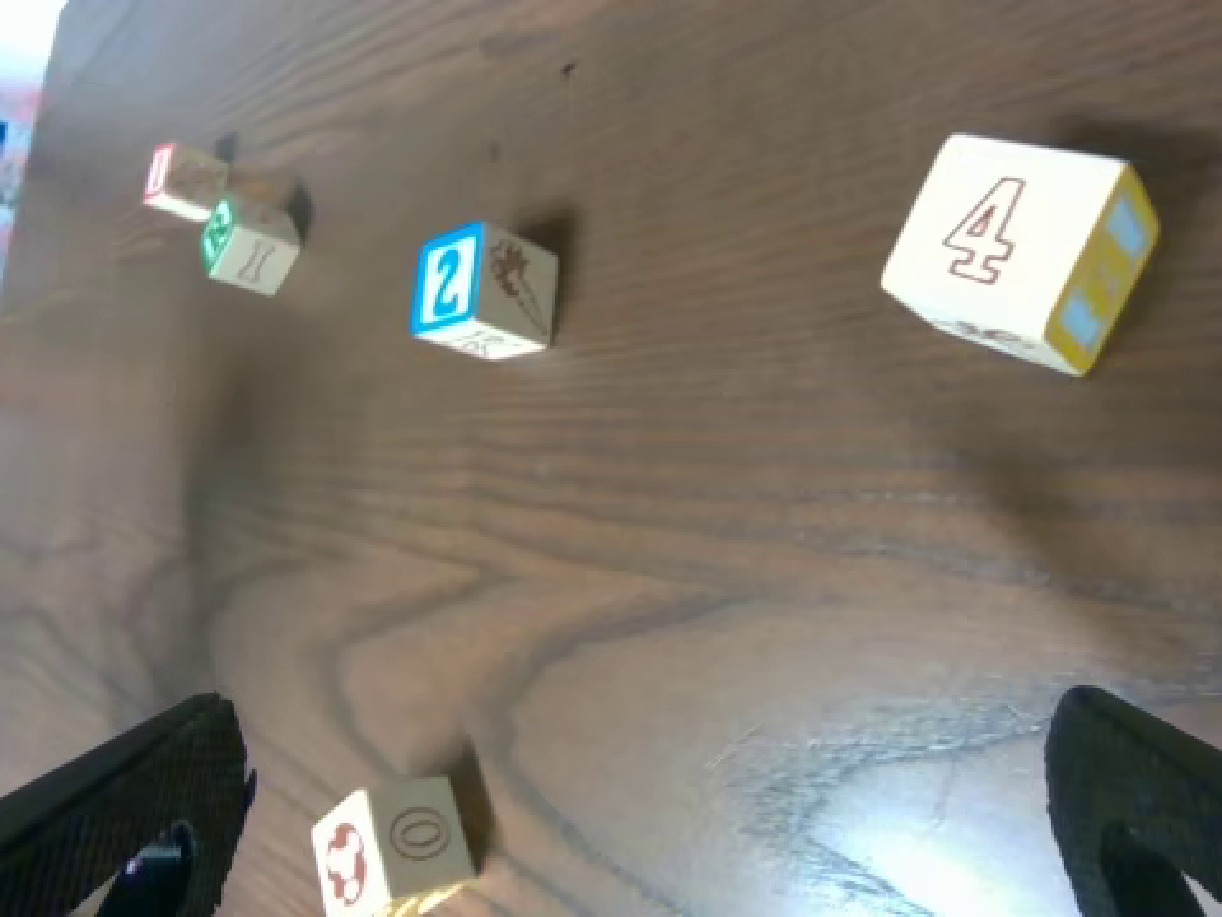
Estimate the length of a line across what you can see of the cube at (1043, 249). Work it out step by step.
Real size ~ 4.0 cm
Opposite edges: (919, 193), (1130, 289)
Apparent size = sqrt((1130 - 919)**2 + (289 - 193)**2) = 232 px
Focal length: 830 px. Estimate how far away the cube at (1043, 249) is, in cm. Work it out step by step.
Distance from the camera = focal length * real size / apparent size = 830 * 4.0 / 232 = 14.3 cm
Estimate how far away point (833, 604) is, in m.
0.177
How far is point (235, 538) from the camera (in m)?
0.369
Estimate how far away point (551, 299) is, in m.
0.249
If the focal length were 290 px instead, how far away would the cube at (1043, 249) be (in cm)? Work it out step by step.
Distance from the camera = focal length * real size / apparent size = 290 * 4.0 / 232 = 5.0 cm
